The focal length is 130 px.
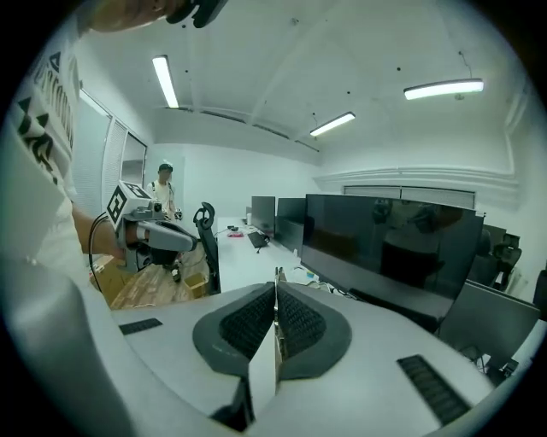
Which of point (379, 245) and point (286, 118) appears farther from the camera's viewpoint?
point (286, 118)

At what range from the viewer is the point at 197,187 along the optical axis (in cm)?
273.4

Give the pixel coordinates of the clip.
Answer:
[265, 362]

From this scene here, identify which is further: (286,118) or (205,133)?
(286,118)

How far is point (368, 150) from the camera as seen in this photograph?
108.90 inches

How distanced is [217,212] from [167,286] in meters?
1.96

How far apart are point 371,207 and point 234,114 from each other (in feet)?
13.30

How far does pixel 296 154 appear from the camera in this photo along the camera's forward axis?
12.819 ft

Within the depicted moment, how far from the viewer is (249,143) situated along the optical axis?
320.9cm

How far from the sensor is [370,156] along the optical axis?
9.060 ft

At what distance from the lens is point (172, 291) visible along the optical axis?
1307 mm

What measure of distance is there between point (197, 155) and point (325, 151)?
13.169 ft

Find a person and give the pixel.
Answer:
(165,192)

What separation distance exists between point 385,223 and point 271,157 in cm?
370.9

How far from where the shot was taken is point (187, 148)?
8.318 ft

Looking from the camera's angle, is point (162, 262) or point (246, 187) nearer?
point (162, 262)

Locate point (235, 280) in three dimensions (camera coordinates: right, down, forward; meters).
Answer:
(-0.218, 0.334, 0.643)

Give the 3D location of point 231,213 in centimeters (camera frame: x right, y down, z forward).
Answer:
(-111.8, -13.1, 313.8)

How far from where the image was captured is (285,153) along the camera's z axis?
373.4 cm
